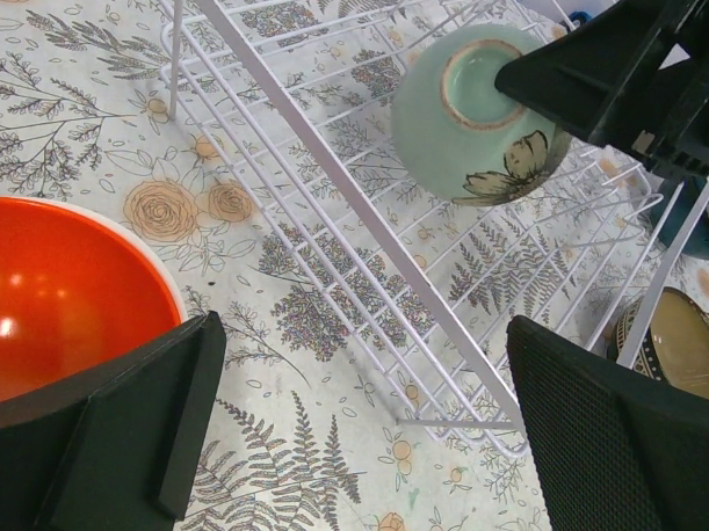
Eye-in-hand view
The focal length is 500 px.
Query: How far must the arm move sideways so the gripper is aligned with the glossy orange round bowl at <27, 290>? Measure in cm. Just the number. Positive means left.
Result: 14.1
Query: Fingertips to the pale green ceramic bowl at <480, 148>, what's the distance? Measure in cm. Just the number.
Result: 17.3
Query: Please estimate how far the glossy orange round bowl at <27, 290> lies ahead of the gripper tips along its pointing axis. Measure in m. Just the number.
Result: 0.041
